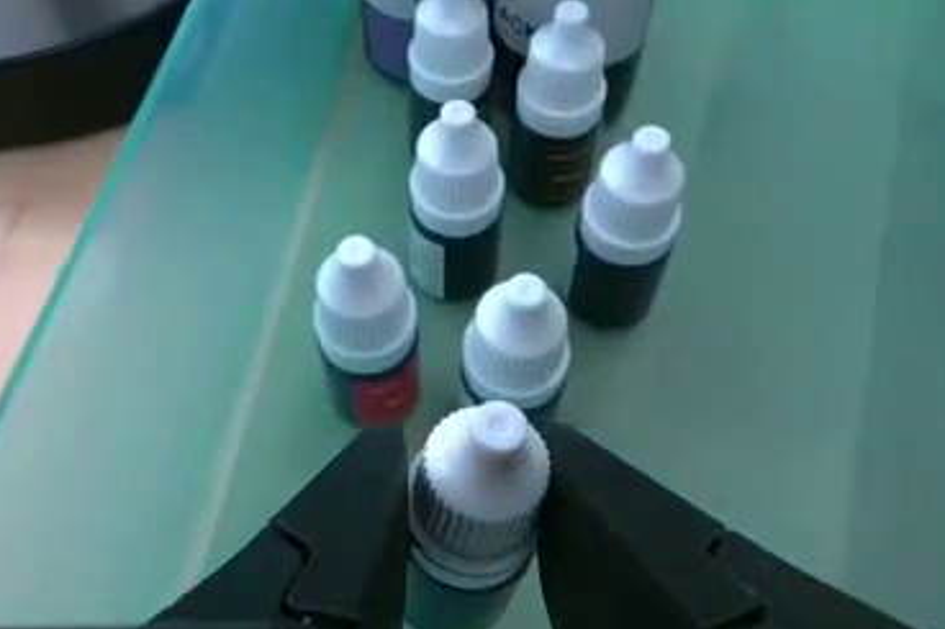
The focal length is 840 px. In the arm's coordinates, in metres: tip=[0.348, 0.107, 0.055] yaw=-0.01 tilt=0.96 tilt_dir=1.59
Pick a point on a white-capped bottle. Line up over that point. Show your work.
White-capped bottle: at (548, 152)
Going straight down, the gripper lands at: (485, 469)
Offset right in the picture ≈ 0.018 m
Offset up in the picture ≈ 0.083 m
Picture right, in the arm's axes = (cos(yaw), sin(yaw)) = (cos(-0.01), sin(-0.01)) = (1.000, -0.010)
Picture up, in the arm's axes = (-sin(yaw), cos(yaw)) = (0.010, 1.000)
Move = offset right × picture right + offset up × picture up = 0.018 × (1.000, -0.010) + 0.083 × (0.010, 1.000) = (0.019, 0.083) m
Goal = tip + move = (0.348, 0.107) + (0.019, 0.083) = (0.367, 0.190) m
Length of the move = √(0.019² + 0.083²) = 0.085 m
Lined up before moving (within 0.02 m)? 0.085 ≥ 0.02, so no
